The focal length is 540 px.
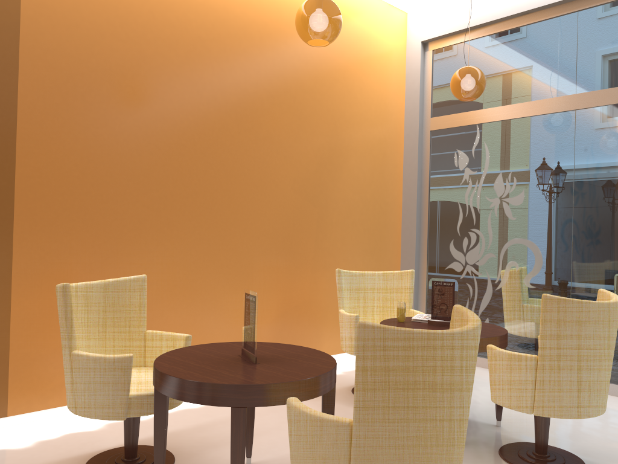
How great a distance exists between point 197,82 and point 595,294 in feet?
12.6

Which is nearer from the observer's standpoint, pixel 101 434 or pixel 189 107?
pixel 101 434

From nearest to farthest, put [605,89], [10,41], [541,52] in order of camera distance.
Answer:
1. [10,41]
2. [605,89]
3. [541,52]

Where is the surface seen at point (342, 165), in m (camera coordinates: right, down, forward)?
(0.34, -0.68, 5.43)

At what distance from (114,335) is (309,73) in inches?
121

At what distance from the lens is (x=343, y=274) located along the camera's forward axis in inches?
181

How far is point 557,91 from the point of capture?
196 inches

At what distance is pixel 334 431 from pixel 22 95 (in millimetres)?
2916

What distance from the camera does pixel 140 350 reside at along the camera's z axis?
3273mm

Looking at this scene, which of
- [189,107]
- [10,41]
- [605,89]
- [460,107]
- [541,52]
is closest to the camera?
[10,41]

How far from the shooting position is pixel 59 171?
3552 mm

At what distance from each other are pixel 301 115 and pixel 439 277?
2328mm

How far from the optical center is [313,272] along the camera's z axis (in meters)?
5.17

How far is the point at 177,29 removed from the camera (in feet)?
13.6

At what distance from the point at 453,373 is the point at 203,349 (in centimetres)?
145

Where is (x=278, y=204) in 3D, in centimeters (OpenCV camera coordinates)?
(-28, -25, 486)

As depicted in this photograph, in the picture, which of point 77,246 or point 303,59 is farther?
point 303,59

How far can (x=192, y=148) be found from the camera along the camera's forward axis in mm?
4238

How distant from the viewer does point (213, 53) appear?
4.36 m

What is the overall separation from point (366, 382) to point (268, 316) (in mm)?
3119

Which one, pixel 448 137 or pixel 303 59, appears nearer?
pixel 303 59

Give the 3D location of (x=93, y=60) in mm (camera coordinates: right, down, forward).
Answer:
(-1486, -1182, 3697)

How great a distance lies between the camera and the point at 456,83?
4.52 metres
